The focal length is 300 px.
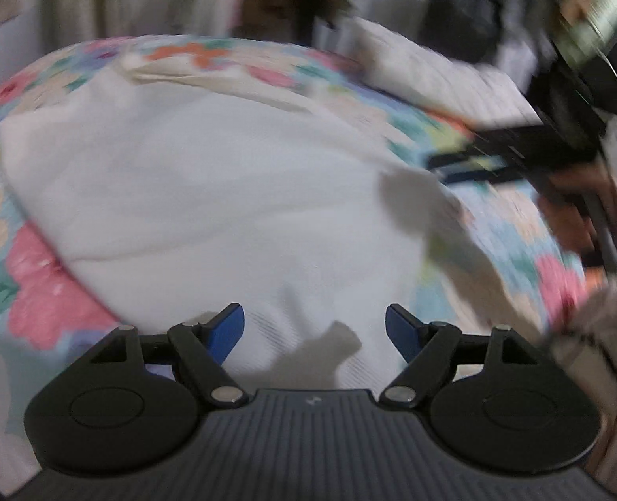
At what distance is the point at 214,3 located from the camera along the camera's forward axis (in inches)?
24.16

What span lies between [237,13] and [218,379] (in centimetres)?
100.4

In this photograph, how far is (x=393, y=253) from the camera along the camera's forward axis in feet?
0.838

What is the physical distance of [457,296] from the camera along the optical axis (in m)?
0.253

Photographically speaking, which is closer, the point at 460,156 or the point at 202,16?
the point at 460,156

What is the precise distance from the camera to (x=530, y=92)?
89.7cm

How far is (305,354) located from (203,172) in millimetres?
168

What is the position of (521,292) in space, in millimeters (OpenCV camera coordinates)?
(245, 49, 275)

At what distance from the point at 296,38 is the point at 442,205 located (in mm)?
822

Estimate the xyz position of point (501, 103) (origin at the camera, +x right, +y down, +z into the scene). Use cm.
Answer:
(45.6, -34.7, 52.6)

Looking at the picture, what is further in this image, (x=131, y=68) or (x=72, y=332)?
(x=131, y=68)

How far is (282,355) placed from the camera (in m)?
0.179

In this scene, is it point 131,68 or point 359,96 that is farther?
point 359,96

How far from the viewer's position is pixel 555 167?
0.628 feet

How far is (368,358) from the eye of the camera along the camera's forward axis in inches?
7.49

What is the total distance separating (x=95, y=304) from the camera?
17.1cm

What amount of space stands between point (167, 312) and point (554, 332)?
39.8 cm
